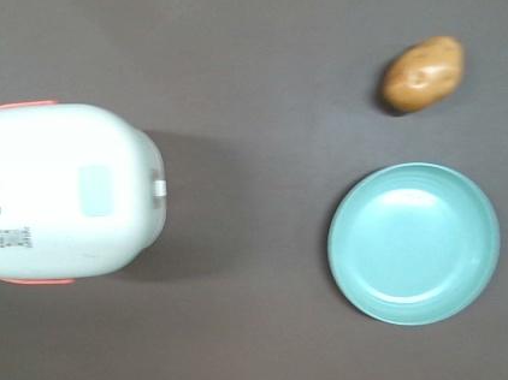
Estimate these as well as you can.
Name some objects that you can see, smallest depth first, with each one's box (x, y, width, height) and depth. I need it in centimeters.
- brown potato: [383, 36, 80, 76], 49.8 cm
- turquoise plate: [327, 164, 173, 161], 57.0 cm

